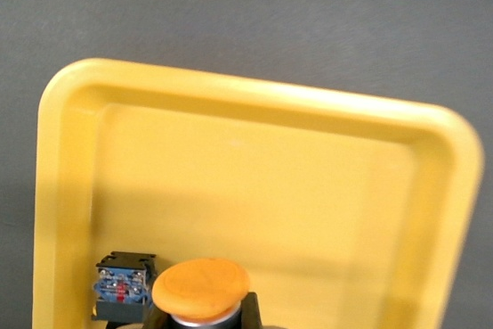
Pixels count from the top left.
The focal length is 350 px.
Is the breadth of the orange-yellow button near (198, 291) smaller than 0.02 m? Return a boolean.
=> False
